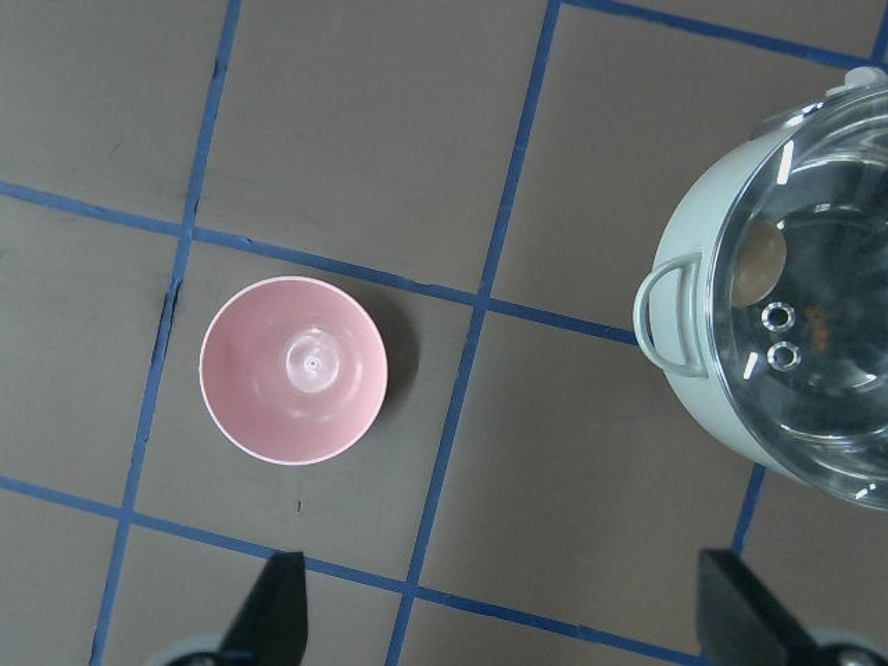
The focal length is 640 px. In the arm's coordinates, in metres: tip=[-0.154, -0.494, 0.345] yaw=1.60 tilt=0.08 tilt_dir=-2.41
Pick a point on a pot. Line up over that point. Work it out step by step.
Pot: pixel (759, 312)
Where the gripper would land: (486, 387)
Offset right in the picture ≈ 0.188 m
Offset up in the picture ≈ 0.058 m
Picture right, in the arm's axes = (cos(yaw), sin(yaw)) = (cos(1.60), sin(1.60)) = (-0.029, 1.000)
Picture up, in the arm's axes = (-sin(yaw), cos(yaw)) = (-1.000, -0.029)
Move = offset right × picture right + offset up × picture up = 0.188 × (-0.029, 1.000) + 0.058 × (-1.000, -0.029) = (-0.063, 0.186) m
Target = tip + move = (-0.154, -0.494) + (-0.063, 0.186) = (-0.217, -0.308) m
Distance to move = √((-0.063)² + 0.186²) = 0.196 m
Lined up before moving (within 0.02 m)? 0.196 ≥ 0.02, so no
